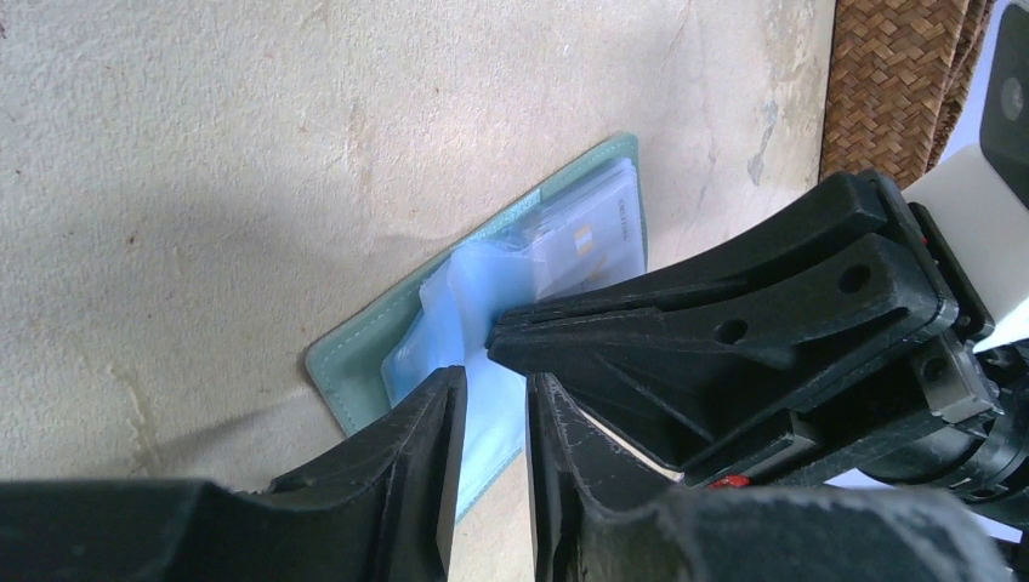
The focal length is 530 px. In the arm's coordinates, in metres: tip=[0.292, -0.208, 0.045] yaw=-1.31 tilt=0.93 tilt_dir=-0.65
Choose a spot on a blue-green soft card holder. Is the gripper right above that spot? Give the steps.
Blue-green soft card holder: pixel (345, 357)
Going straight down, the gripper lands at: (423, 346)
Error right in the image ~ -0.025 m
Error up in the image ~ 0.003 m
Image right, in the arm's axes = (cos(yaw), sin(yaw)) = (cos(-1.31), sin(-1.31)) = (0.258, -0.966)
Image up, in the arm's axes = (-sin(yaw), cos(yaw)) = (0.966, 0.258)
Move = error right * image right + error up * image up = -0.025 * (0.258, -0.966) + 0.003 * (0.966, 0.258) = (-0.004, 0.025) m
New position = tip + move = (0.292, -0.208) + (-0.004, 0.025) = (0.288, -0.183) m
Distance to move = sqrt((-0.004)**2 + 0.025**2) = 0.025 m
Lined up (within 0.02 m)? 0.025 >= 0.02, so no
